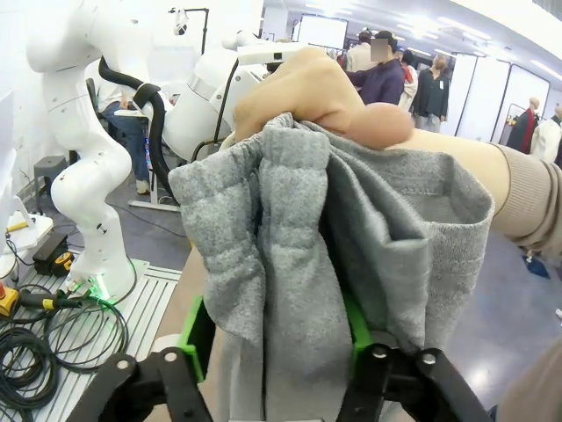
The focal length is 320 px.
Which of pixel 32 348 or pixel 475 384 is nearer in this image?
pixel 32 348

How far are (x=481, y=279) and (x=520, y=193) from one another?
2473 millimetres

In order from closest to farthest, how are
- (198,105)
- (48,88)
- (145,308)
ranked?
(198,105) → (48,88) → (145,308)

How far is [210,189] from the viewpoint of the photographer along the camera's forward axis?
100 millimetres

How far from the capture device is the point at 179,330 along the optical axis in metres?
0.59

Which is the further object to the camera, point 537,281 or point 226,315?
point 537,281

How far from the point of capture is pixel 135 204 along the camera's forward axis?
8.217ft

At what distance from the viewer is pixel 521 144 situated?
3029 millimetres

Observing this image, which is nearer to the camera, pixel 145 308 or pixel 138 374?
pixel 138 374

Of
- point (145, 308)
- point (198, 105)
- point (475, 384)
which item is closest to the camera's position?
point (198, 105)

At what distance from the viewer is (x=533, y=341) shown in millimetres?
1651

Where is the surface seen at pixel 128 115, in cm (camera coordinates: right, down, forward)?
(-112.6, -78.6, 208.9)

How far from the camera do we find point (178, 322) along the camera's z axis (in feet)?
1.99

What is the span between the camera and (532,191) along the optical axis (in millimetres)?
247

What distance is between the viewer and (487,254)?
2563 mm

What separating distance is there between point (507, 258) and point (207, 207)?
3.32m

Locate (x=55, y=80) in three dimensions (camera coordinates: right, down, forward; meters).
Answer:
(-0.466, -0.293, 0.496)

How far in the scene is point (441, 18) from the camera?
3999 mm

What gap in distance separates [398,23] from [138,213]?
5.75m

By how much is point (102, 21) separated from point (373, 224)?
0.56m

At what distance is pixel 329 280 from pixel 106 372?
0.08m

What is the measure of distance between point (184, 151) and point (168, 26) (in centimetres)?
240.4

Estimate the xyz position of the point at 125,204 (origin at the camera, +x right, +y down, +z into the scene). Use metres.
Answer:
(-1.340, -0.152, 2.527)
